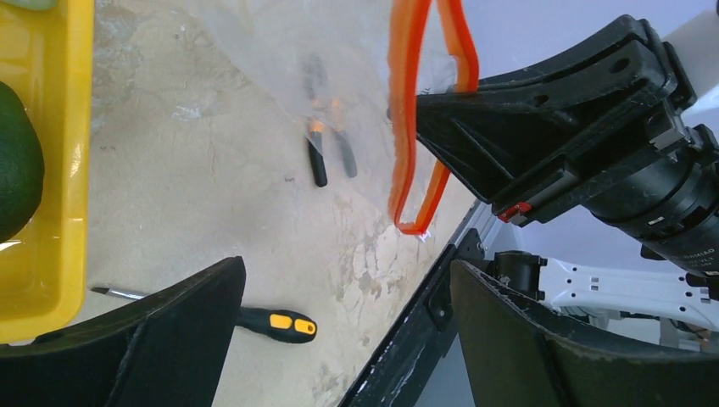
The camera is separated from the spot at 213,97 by 32.7cm.
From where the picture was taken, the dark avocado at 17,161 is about 18.9cm away.
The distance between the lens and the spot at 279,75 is 37.3cm.
